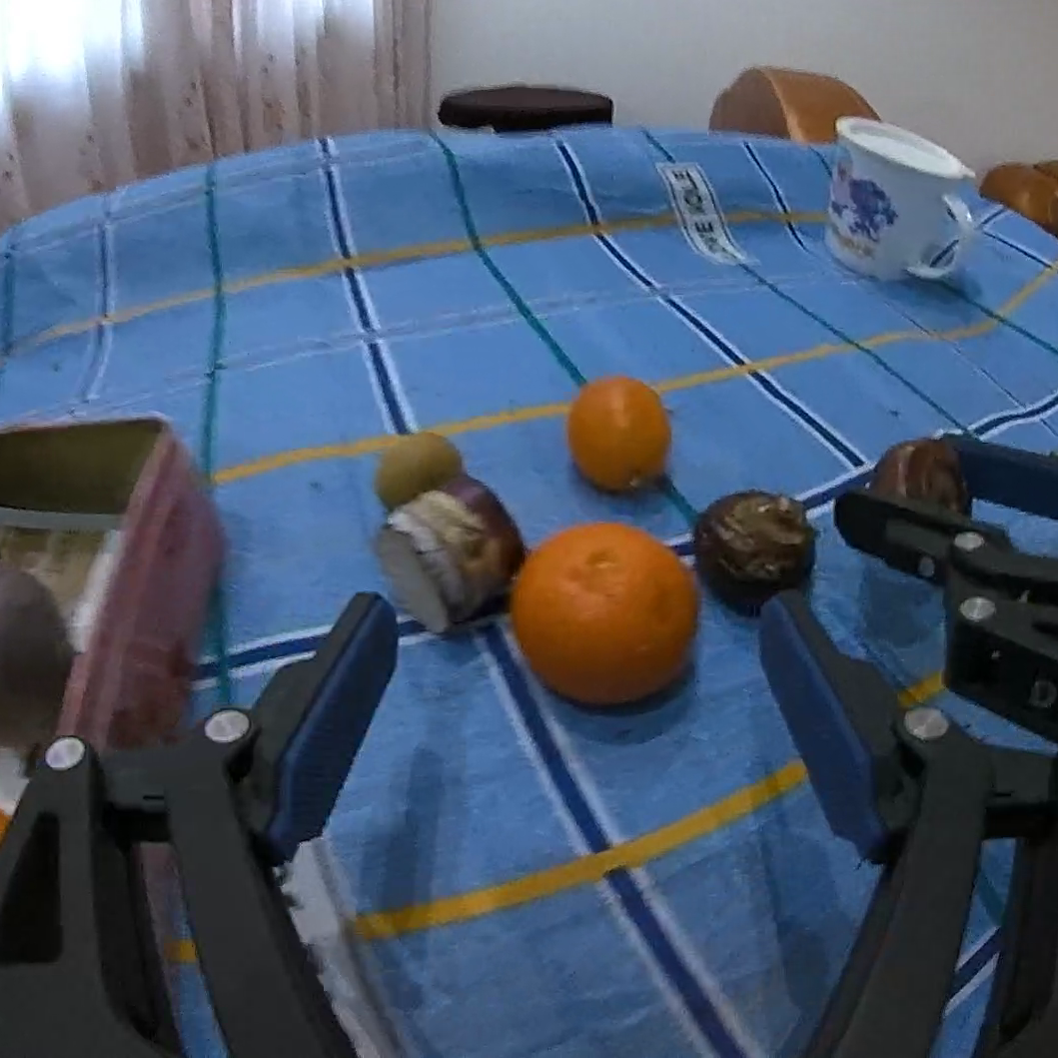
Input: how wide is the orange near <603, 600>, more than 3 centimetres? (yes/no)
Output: Yes
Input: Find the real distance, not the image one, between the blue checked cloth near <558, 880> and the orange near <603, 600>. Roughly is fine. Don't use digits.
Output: Seven centimetres
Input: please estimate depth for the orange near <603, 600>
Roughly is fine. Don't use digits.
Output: Fourteen centimetres
